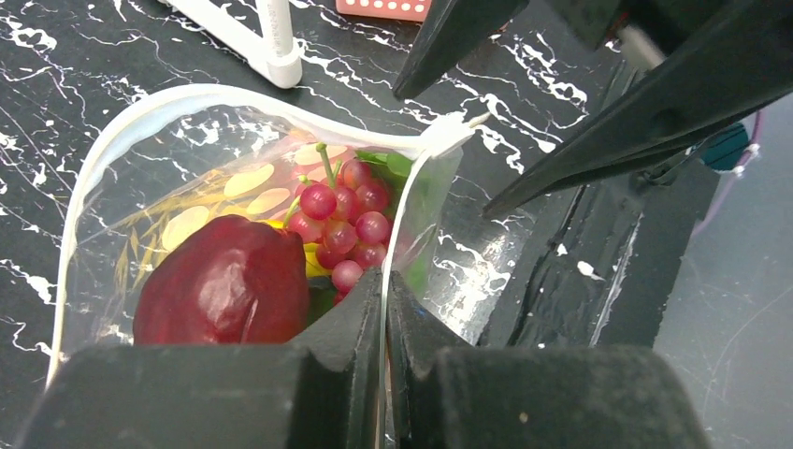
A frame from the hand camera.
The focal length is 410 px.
Query: What's the lateral misalignment of the food at (223, 294) relative to the jaws? Report lengths in m. Use a full sentence.
Result: Measured sideways from the fingers, the position of the food at (223, 294) is 0.065 m to the left.
